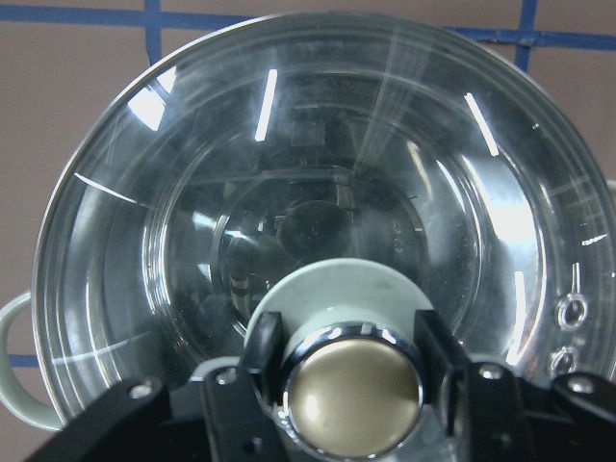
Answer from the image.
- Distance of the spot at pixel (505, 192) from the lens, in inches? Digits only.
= 8.1
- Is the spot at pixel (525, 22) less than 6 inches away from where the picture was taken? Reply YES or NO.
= NO
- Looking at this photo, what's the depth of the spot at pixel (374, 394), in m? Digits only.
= 0.125
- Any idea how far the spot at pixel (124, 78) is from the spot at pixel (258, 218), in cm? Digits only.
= 12.7
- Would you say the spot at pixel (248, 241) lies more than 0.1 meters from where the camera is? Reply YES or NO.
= YES
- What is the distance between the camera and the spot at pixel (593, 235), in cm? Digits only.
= 18.2
